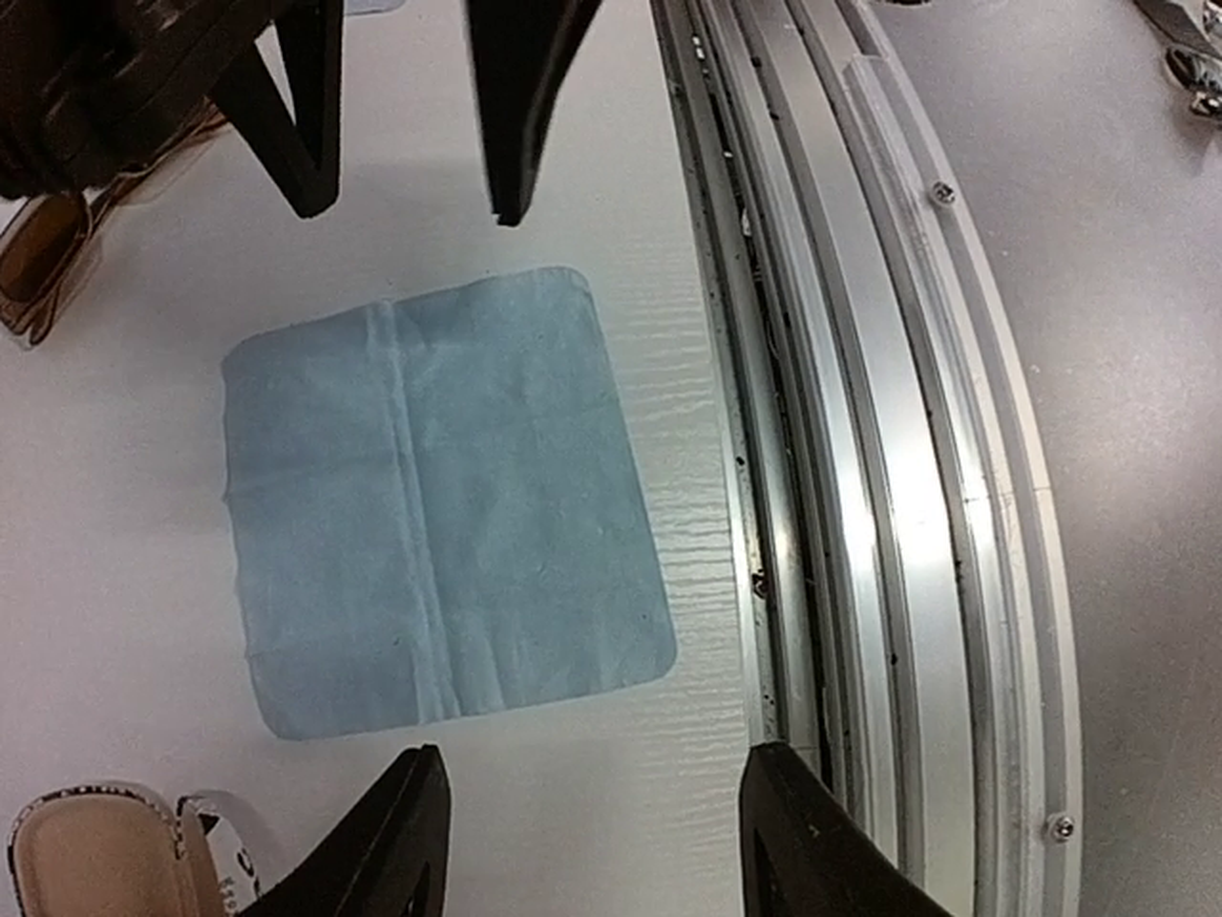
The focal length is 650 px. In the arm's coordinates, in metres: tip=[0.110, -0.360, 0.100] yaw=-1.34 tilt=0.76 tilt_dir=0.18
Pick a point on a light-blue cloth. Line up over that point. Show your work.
Light-blue cloth: at (447, 554)
Going straight down, the gripper lands at: (578, 723)
Error right in the image ≈ -0.040 m
Error up in the image ≈ 0.051 m
Image right, in the arm's axes = (cos(yaw), sin(yaw)) = (cos(-1.34), sin(-1.34)) = (0.229, -0.973)
Image up, in the arm's axes = (-sin(yaw), cos(yaw)) = (0.973, 0.229)
Move = error right · image right + error up · image up = -0.040 · (0.229, -0.973) + 0.051 · (0.973, 0.229) = (0.040, 0.051) m
New position = tip + move = (0.110, -0.360) + (0.040, 0.051) = (0.150, -0.309) m
Distance to move = √(0.040² + 0.051²) = 0.065 m
Lined up to begin with (within 0.02 m)? 0.065 ≥ 0.02, so no
